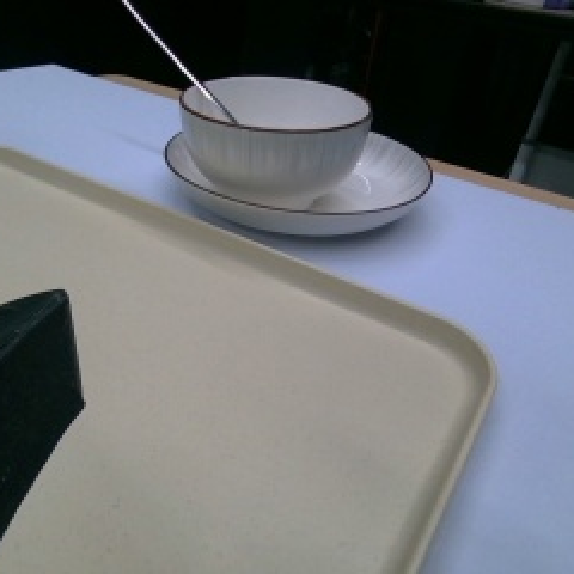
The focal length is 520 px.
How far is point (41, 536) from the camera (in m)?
0.149
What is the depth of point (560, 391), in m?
0.223
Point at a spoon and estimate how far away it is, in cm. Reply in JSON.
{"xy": [216, 101], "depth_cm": 33.0}
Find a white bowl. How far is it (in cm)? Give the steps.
Pixel: (276, 159)
Edges: (187, 142), (364, 142)
Apparent size = 364 - 187 = 177 px
True size ~ 9.9 cm
Depth = focal length * true size / apparent size = 520 * 9.9 / 177 = 29.1 cm
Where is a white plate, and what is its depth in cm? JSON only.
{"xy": [343, 214], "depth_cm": 28.2}
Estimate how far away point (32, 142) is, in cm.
41.3
